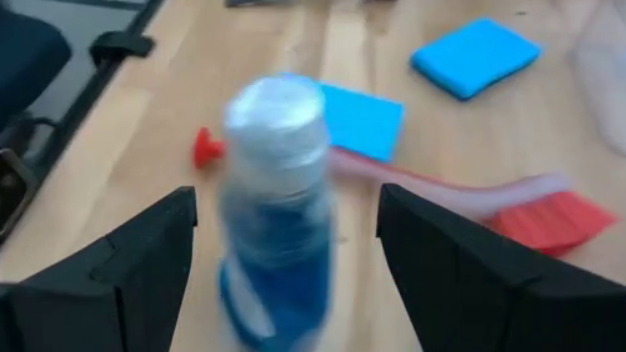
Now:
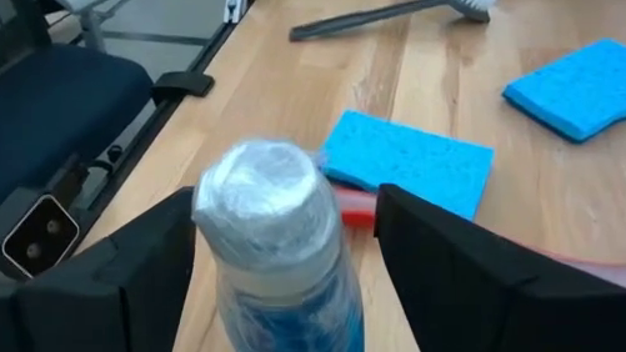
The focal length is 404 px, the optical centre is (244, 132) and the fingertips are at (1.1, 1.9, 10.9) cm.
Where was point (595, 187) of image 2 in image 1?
[477, 134]
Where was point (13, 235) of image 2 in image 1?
out of view
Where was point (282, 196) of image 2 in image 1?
[301, 113]
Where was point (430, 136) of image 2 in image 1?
[354, 94]
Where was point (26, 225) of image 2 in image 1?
out of view
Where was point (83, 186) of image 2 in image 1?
[30, 143]
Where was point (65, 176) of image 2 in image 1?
[14, 133]
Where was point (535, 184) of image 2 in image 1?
[434, 132]
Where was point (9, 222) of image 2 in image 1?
out of view
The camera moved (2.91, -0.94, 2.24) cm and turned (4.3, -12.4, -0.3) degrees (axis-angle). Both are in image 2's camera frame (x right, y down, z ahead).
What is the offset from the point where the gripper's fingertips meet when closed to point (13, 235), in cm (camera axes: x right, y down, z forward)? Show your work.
Match in image 1: out of view, so can't triangulate
Estimated depth ≈ 23.4 cm
Right of the camera ≈ -13.5 cm
Down from the camera ≈ 6.1 cm
From the fingertips = (right, down, depth) − fingertips = (-13.5, 6.1, 23.4) − (1.1, 1.9, 10.9) = (-14.6, 4.2, 12.5) cm
Is that point where the fingertips would close? no
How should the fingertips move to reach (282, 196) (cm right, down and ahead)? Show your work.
Match in image 1: (301, 113)
Lens distortion: small
With the camera's turn undone = (301, 113) rotated by (-4.3, 12.4, 0.3) degrees = (394, 144)
Parallax in x = 394 − 282 = 112 px
Pixels from centre = 394 − 244 = 150 px
Depth = (focal length × move right − pixels from centre × move ahead) / parallax = (404 × 2.91 − 150 × 2.24) / 112 = (1175.64 − 336) / 112 = 839.64 / 112 = 7.5 cm
Right of the camera = (x − centre x) × depth / focal length = (282 − 244) × 7.5 / 404 = 0.7 cm
Down from the camera = (y − centre y) × depth / focal length = (196 − 132) × 7.5 / 404 = 1.2 cm
From the fingertips = (right, down, depth) − fingertips = (0.7, 1.2, 7.5) − (1.1, 1.9, 10.9) = (-0.4, -0.7, -3.4) cm
Is that point where the fingertips would close? maybe
